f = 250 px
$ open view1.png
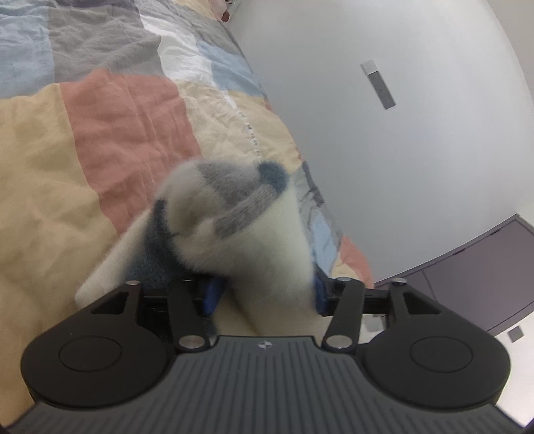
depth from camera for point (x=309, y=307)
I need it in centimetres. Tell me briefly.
11.0 cm, roughly.
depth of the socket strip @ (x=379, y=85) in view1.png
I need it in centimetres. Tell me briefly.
Roughly 136.4 cm.
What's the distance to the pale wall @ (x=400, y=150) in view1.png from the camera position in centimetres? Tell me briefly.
The camera is 147.7 cm from the pale wall @ (x=400, y=150) in view1.png.
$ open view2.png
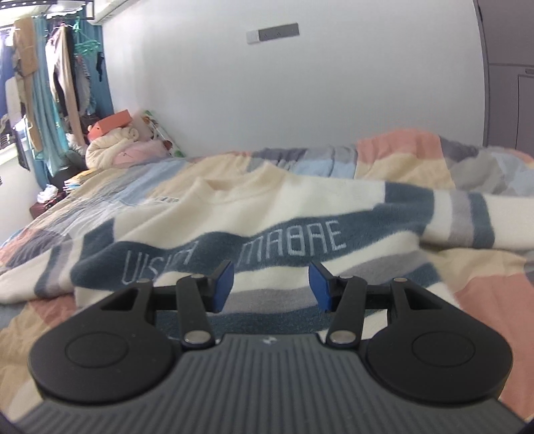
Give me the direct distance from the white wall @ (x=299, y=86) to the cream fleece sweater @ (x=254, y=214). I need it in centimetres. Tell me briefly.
Looks like 133.1 cm.
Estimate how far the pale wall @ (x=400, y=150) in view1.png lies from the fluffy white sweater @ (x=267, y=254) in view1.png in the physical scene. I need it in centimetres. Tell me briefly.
It comes to 169.4 cm.
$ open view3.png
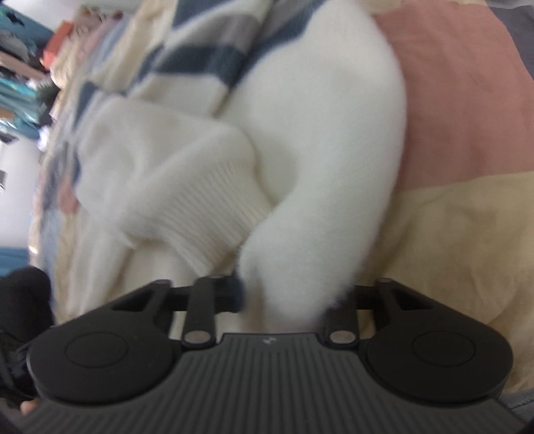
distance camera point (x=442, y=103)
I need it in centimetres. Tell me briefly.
12.5 cm.
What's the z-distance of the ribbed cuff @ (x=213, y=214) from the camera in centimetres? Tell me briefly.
Roughly 15.7 cm from the viewpoint.
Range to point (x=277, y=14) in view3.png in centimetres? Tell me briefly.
Somewhere near 17.9 cm.
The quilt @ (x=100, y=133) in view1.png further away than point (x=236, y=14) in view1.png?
no
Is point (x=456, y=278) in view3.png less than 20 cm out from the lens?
yes
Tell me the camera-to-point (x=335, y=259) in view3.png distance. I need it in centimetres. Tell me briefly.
9.0 cm, roughly.
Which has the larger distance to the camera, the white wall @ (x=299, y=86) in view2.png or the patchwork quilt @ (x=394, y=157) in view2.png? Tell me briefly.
The white wall is more distant.
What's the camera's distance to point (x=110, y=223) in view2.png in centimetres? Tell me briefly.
40.0 cm, roughly.
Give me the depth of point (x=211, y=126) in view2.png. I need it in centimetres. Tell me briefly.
The camera is 173.8 cm from point (x=211, y=126) in view2.png.
